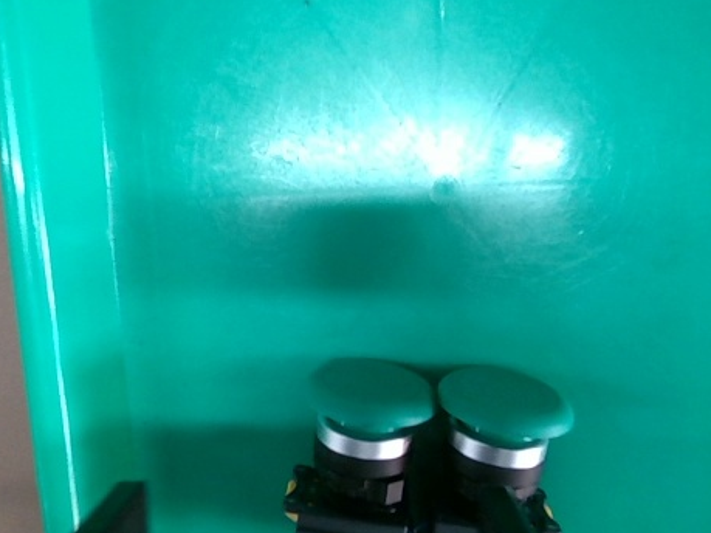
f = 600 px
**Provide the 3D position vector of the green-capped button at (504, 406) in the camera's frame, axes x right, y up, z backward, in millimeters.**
(42, -35, -174)

